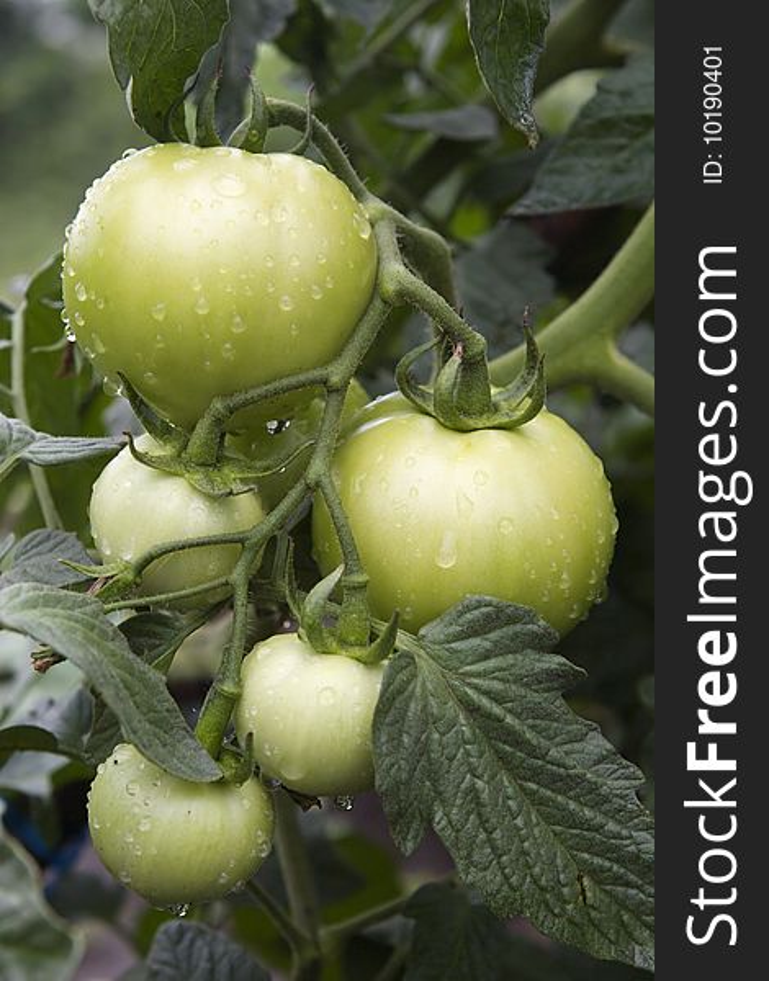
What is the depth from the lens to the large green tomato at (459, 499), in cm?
56.3
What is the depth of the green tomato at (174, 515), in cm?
54.2
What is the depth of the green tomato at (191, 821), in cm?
52.4
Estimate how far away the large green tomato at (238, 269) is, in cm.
54.4
